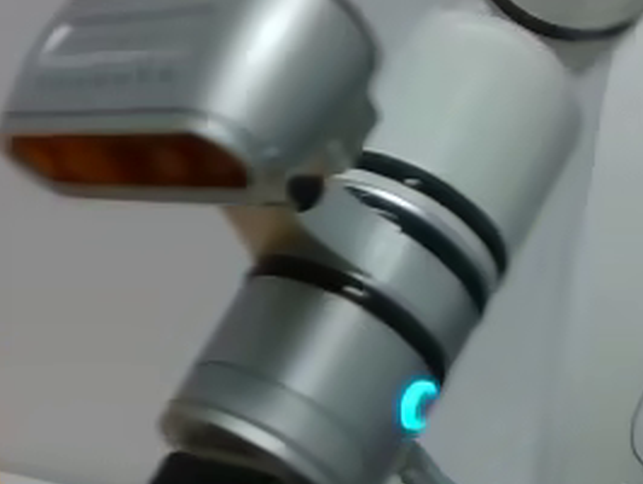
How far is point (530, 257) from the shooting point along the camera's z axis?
843 millimetres

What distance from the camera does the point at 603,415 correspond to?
260.7cm

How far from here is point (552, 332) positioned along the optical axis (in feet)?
2.770

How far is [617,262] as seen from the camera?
8.498 feet

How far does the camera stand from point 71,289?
2.916 feet

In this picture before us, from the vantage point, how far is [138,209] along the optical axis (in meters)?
0.879

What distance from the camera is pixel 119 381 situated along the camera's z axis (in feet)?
2.908

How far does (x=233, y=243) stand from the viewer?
0.871m
